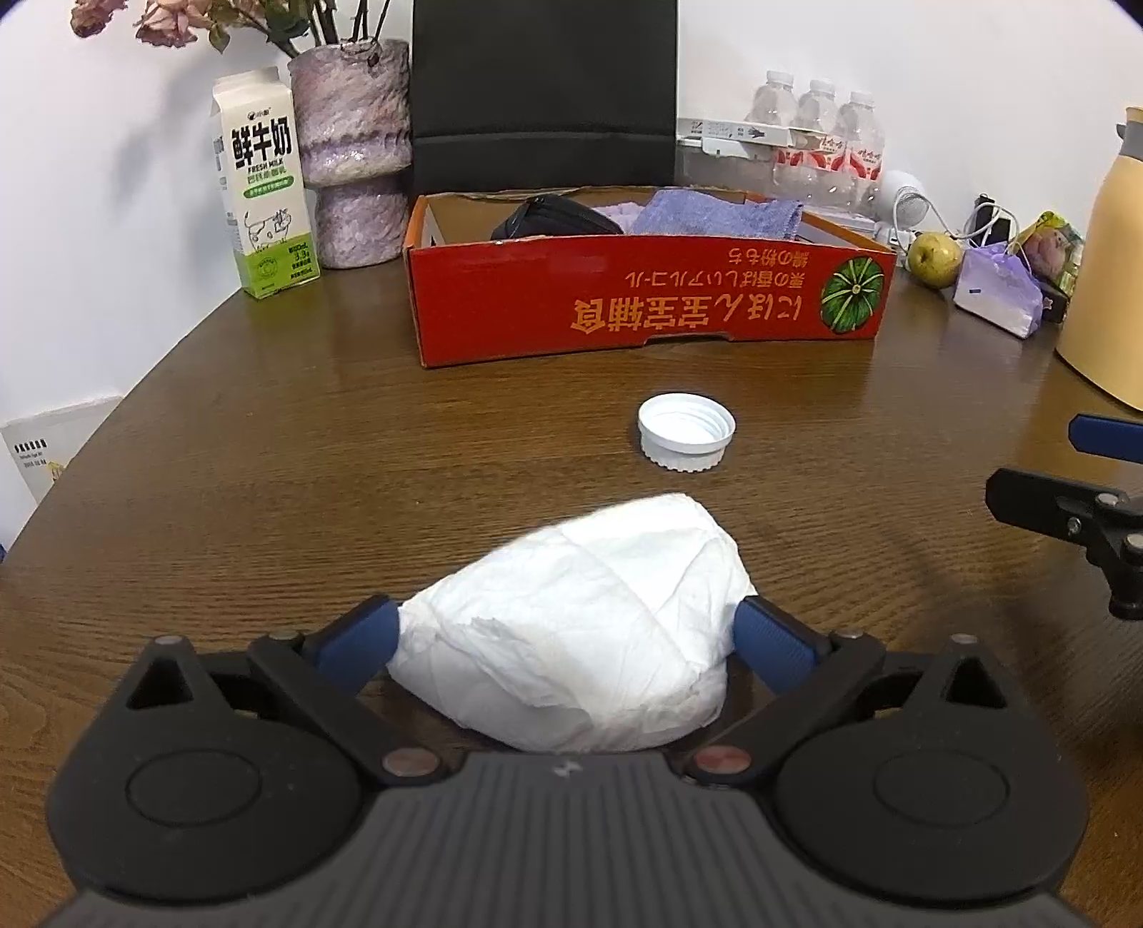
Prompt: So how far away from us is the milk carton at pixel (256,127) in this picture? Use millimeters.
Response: 338 mm

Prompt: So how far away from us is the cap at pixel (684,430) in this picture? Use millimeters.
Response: 213 mm

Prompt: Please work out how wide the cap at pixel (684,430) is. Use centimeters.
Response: 3.9 cm

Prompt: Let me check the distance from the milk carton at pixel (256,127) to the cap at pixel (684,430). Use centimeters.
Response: 45.6 cm

